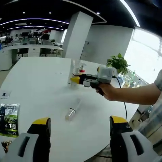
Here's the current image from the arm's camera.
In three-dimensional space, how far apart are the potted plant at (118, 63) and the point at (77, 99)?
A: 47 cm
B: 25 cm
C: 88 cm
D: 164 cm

C: 88 cm

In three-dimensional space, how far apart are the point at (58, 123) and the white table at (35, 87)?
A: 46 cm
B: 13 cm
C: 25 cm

C: 25 cm

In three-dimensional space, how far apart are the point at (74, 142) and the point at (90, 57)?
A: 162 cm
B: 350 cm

B: 350 cm

